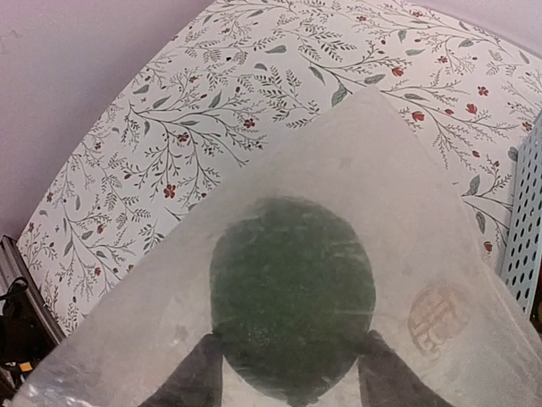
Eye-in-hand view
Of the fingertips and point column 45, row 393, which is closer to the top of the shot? the fingertips
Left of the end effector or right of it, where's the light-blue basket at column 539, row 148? right
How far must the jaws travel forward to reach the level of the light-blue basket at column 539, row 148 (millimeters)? ~148 mm
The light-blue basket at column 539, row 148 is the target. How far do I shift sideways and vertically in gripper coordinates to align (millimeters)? 237 mm to the right, 32 mm up
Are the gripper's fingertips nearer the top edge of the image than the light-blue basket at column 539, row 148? no
